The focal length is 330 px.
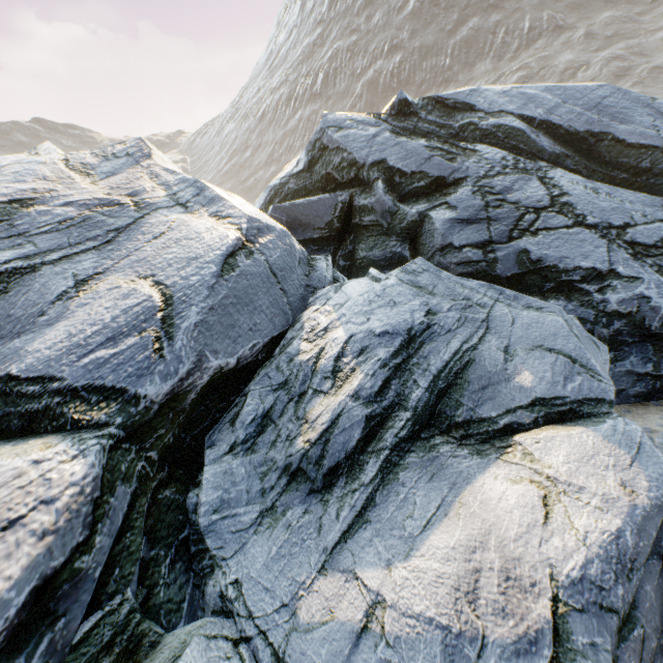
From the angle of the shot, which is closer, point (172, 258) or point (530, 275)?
point (172, 258)

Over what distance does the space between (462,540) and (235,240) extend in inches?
234

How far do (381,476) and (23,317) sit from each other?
6.31 meters

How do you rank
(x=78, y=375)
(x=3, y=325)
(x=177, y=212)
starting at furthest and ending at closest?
(x=177, y=212)
(x=3, y=325)
(x=78, y=375)

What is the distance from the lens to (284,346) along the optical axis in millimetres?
6383

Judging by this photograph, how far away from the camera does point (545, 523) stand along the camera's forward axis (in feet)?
11.1

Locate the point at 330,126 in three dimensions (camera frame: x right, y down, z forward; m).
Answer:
(-0.02, -6.98, 11.30)

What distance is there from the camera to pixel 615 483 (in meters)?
3.49

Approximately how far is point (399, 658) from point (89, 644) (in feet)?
9.77

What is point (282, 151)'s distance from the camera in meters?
72.9

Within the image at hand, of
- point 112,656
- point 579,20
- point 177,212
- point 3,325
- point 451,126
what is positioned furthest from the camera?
point 579,20

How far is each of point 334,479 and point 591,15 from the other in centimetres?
8637

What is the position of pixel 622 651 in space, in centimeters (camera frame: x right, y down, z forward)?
(244, 269, 279)

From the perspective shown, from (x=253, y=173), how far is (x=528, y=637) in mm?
83743

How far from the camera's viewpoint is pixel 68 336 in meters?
5.05

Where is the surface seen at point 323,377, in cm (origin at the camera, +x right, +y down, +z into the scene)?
(-13, 75, 538)

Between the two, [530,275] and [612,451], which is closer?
[612,451]

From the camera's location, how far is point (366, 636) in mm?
3148

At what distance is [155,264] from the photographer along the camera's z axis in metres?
6.20

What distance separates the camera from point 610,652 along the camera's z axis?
2.66 metres

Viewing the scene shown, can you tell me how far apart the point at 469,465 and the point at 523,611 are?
150cm

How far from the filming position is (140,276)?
600 cm

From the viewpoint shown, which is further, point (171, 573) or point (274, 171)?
point (274, 171)
